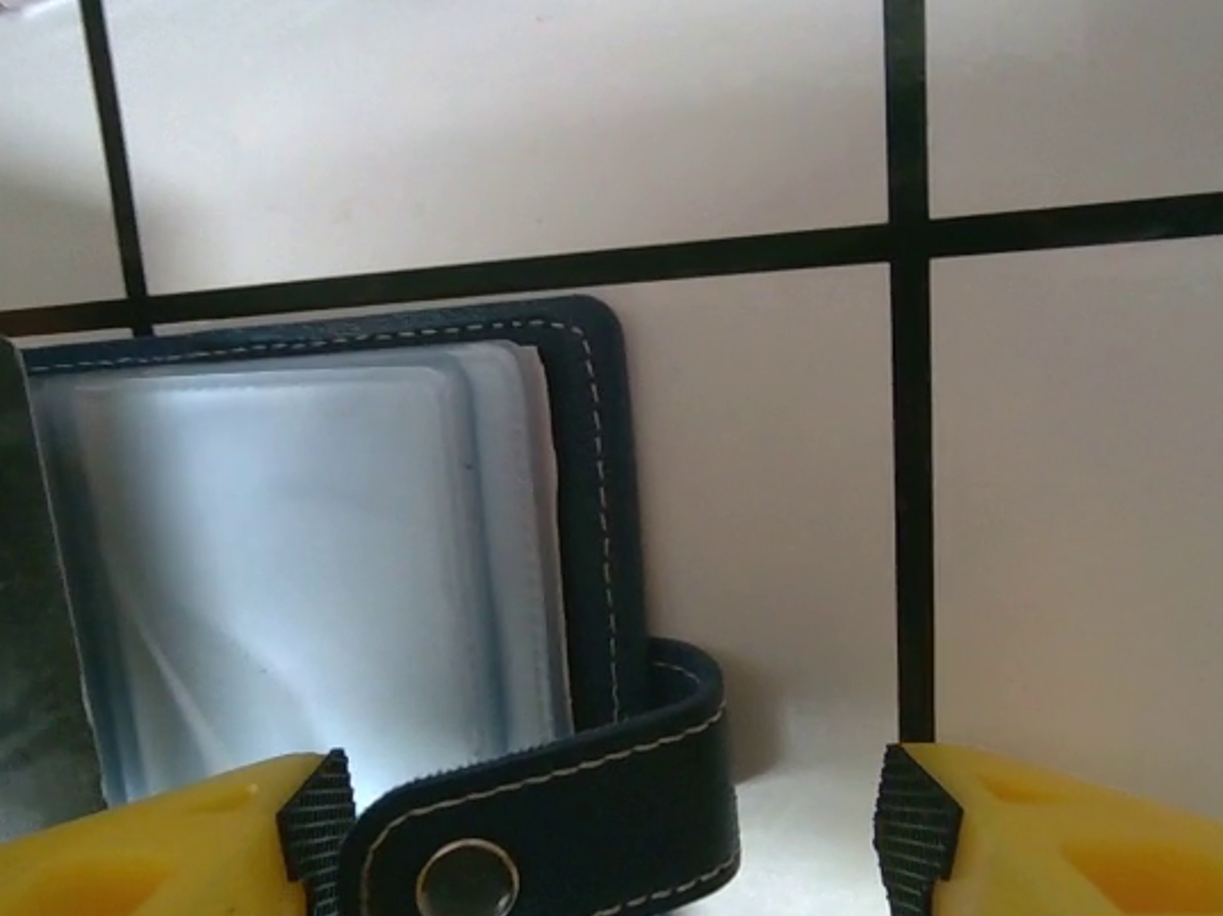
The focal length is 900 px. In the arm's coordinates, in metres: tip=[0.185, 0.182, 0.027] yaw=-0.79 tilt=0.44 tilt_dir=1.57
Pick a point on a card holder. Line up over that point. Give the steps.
Card holder: at (606, 819)
Spot straight below the gripper: (613, 797)
Error right in the picture ≈ 0.001 m
Error up in the picture ≈ 0.001 m
Picture right, in the arm's axes = (cos(yaw), sin(yaw)) = (cos(-0.79), sin(-0.79)) = (0.704, -0.710)
Picture up, in the arm's axes = (-sin(yaw), cos(yaw)) = (0.710, 0.704)
Move = error right × picture right + error up × picture up = 0.001 × (0.704, -0.710) + 0.001 × (0.710, 0.704) = (0.001, 0.000) m
New position = tip + move = (0.185, 0.182) + (0.001, 0.000) = (0.186, 0.182) m
Length of the move = √(0.001² + 0.000²) = 0.001 m
Lined up already (within 0.02 m)? 0.001 < 0.02, so yes
